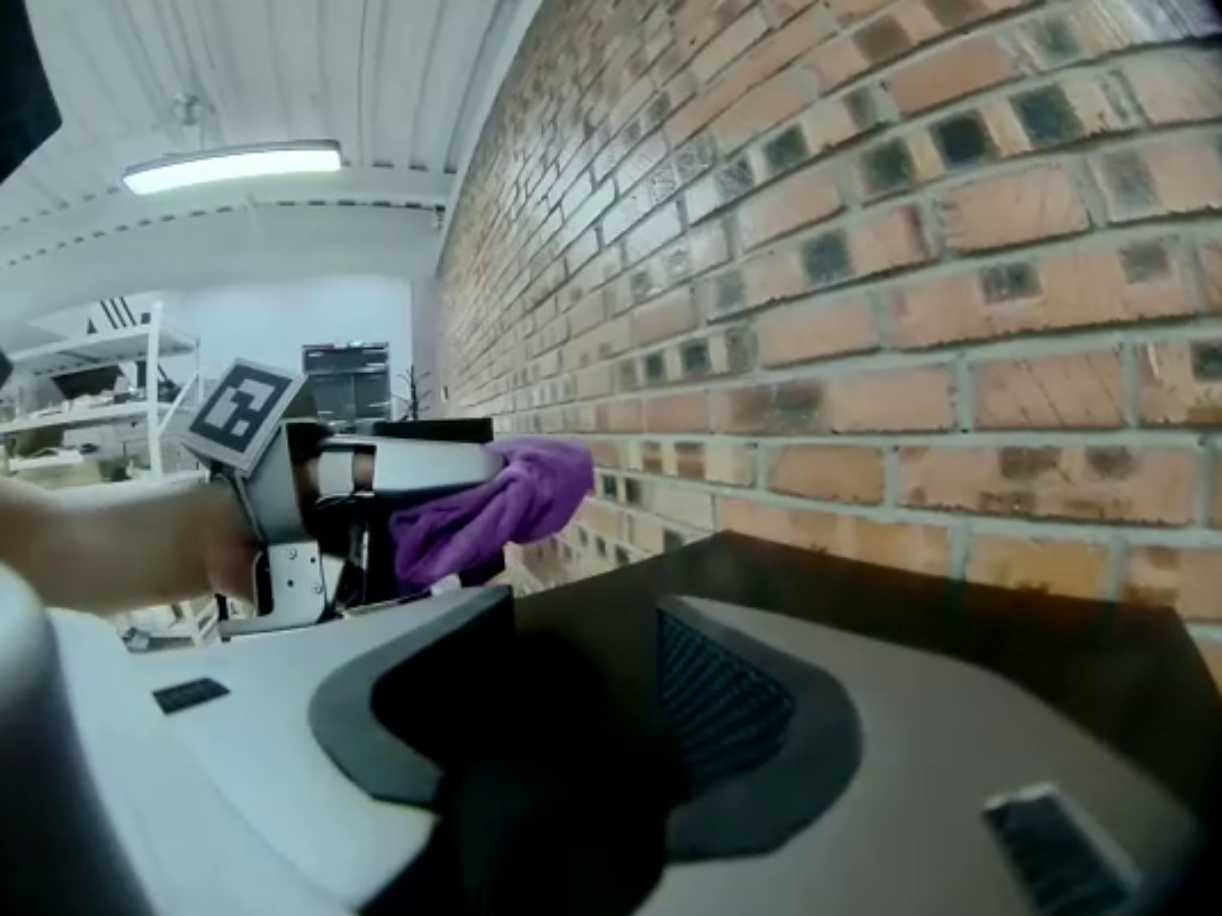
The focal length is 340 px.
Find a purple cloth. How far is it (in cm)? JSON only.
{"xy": [453, 533], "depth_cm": 18.0}
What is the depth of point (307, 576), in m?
0.14
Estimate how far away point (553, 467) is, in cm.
20.6
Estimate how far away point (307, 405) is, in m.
0.17
